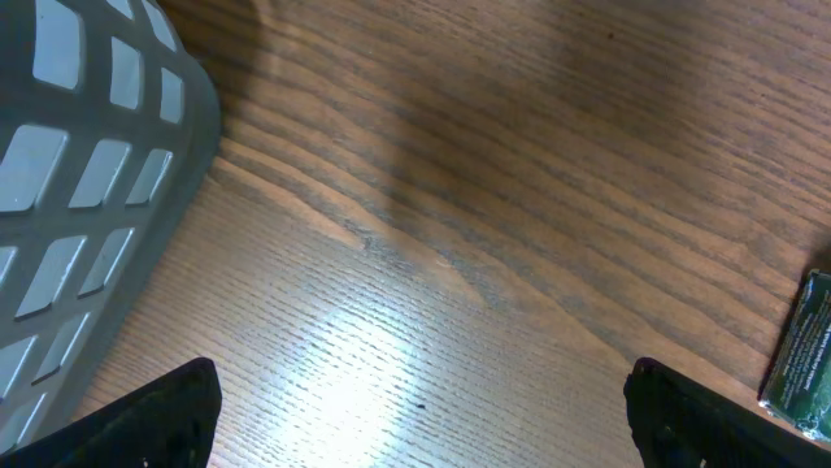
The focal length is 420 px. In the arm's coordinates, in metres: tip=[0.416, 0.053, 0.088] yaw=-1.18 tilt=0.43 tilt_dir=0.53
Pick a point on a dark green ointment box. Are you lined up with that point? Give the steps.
Dark green ointment box: at (795, 398)
Going straight down, the gripper lands at: (430, 301)
Offset right in the picture ≈ 0.152 m
Offset up in the picture ≈ -0.033 m
Picture right, in the arm's axes = (cos(yaw), sin(yaw)) = (cos(-1.18), sin(-1.18)) = (0.381, -0.925)
Picture up, in the arm's axes = (-sin(yaw), cos(yaw)) = (0.925, 0.381)
Move = offset right × picture right + offset up × picture up = 0.152 × (0.381, -0.925) + (-0.033) × (0.925, 0.381) = (0.027, -0.153) m
Target = tip + move = (0.416, 0.053) + (0.027, -0.153) = (0.443, -0.100) m
Distance to move = √(0.027² + (-0.153)²) = 0.155 m
Lined up (within 0.02 m)? 0.155 ≥ 0.02, so no
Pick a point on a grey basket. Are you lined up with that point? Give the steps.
Grey basket: at (111, 105)
Going straight down, the gripper lands at: (430, 301)
Offset right in the picture ≈ -0.089 m
Offset up in the picture ≈ 0.069 m
Picture right, in the arm's axes = (cos(yaw), sin(yaw)) = (cos(-1.18), sin(-1.18)) = (0.381, -0.925)
Picture up, in the arm's axes = (-sin(yaw), cos(yaw)) = (0.925, 0.381)
Move = offset right × picture right + offset up × picture up = -0.089 × (0.381, -0.925) + 0.069 × (0.925, 0.381) = (0.030, 0.109) m
Target = tip + move = (0.416, 0.053) + (0.030, 0.109) = (0.446, 0.162) m
Distance to move = √(0.030² + 0.109²) = 0.113 m
Lined up (within 0.02 m)? 0.113 ≥ 0.02, so no
